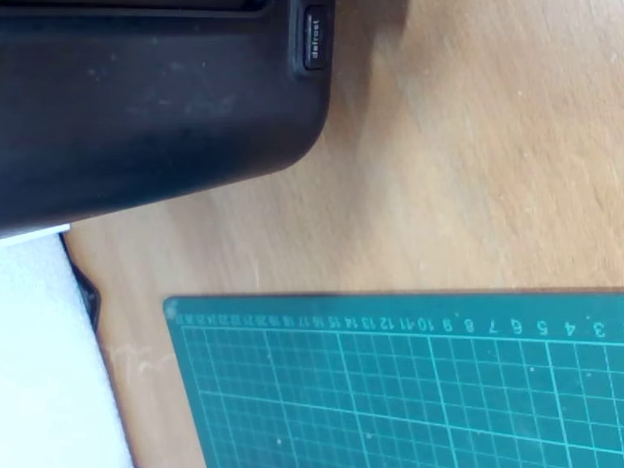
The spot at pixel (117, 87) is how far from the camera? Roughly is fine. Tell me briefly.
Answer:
The scene depth at the spot at pixel (117, 87) is 233mm.
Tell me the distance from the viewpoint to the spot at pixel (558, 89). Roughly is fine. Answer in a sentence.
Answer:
The distance between the lens and the spot at pixel (558, 89) is 277mm.
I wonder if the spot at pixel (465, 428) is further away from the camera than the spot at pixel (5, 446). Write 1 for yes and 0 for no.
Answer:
0
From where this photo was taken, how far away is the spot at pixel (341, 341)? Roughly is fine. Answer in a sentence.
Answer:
From the viewpoint of this photo, the spot at pixel (341, 341) is 406mm away.
